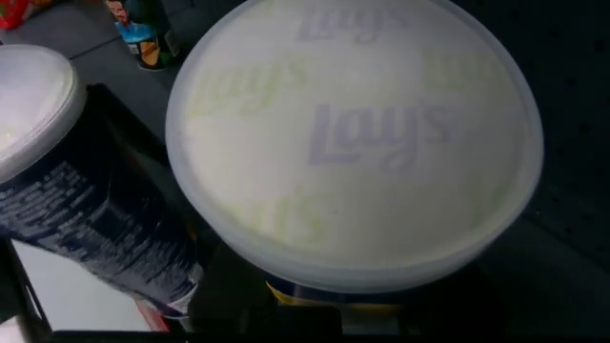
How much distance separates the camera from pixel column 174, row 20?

It's roughly 516 millimetres from the lens.

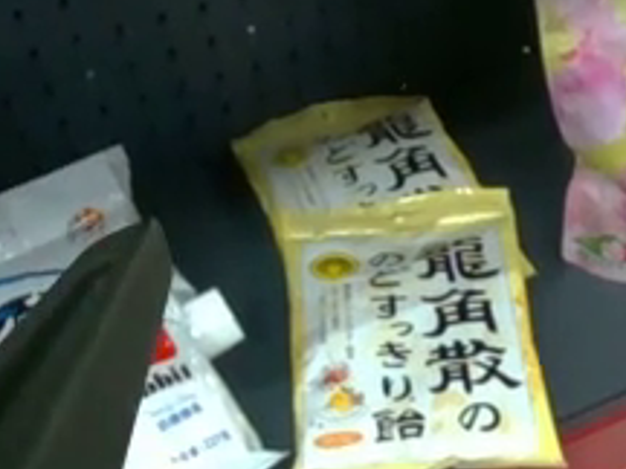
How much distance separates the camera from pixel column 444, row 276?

It's roughly 514 millimetres from the lens.

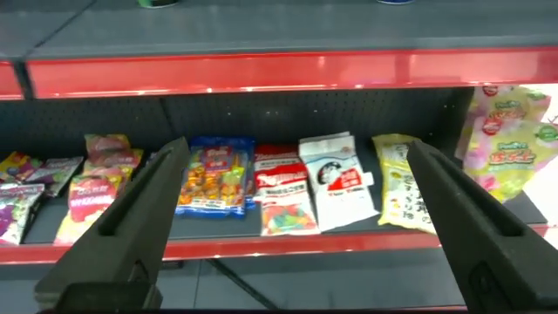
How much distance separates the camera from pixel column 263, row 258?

It's roughly 976 millimetres from the lens.

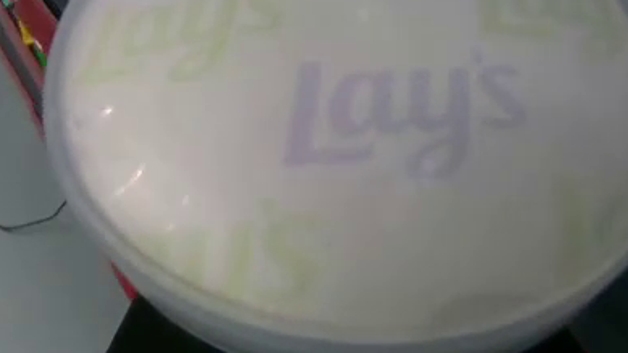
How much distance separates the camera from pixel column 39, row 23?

It's roughly 489 millimetres from the lens.

